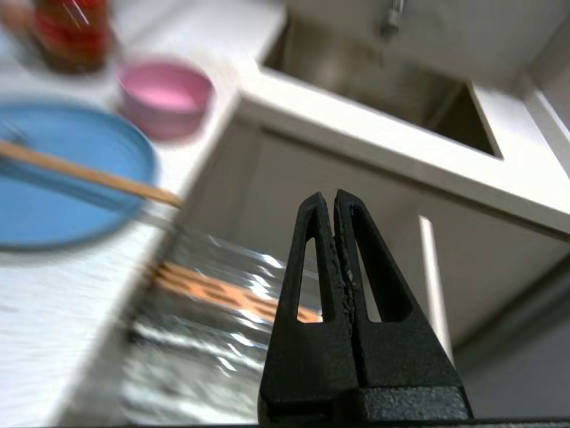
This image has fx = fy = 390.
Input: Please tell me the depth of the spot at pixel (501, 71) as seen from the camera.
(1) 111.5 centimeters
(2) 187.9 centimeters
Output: (1) 111.5 centimeters
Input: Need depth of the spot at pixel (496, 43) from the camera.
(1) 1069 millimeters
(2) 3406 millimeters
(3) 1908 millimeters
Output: (1) 1069 millimeters
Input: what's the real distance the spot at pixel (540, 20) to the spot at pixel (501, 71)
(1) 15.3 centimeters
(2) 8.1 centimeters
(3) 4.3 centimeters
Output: (1) 15.3 centimeters
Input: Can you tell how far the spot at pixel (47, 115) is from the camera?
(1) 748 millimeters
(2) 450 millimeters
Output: (2) 450 millimeters
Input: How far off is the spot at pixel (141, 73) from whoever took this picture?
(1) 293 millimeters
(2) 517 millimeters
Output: (2) 517 millimeters
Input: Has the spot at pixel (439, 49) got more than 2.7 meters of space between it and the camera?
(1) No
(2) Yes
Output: (1) No
